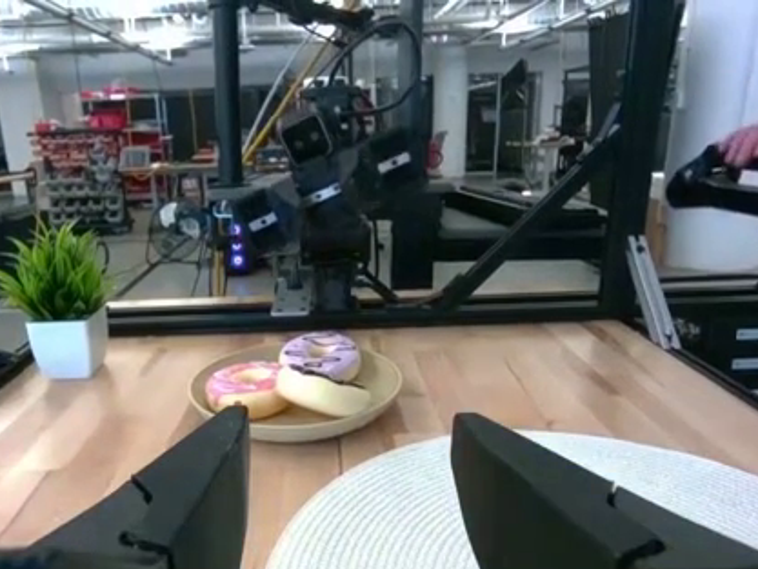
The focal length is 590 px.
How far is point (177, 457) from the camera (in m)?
0.08
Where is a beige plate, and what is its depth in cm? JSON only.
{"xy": [297, 426], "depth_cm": 44.9}
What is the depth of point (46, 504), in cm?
41.2
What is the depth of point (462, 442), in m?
0.10
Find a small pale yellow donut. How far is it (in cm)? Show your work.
Pixel: (326, 397)
Edges: (277, 380), (366, 407)
Size in the image = √((366 − 277)² + (407 − 380)²) = 93 px
Real size ≈ 7.6 cm
Depth = focal length × real size / size in the image = 590 × 7.6 / 93 = 48.2 cm
